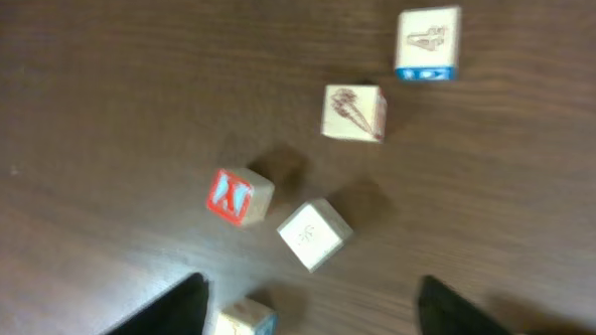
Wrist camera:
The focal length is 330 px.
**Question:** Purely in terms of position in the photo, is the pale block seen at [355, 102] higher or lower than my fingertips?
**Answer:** higher

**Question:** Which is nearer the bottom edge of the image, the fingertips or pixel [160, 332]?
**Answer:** pixel [160, 332]

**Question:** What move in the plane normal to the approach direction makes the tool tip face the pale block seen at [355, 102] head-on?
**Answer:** 25 millimeters to the right and 30 millimeters up

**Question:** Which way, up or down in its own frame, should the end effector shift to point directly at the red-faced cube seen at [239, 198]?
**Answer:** down

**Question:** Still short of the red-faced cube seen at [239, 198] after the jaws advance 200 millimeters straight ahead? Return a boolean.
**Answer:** false

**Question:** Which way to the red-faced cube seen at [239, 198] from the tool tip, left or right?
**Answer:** left

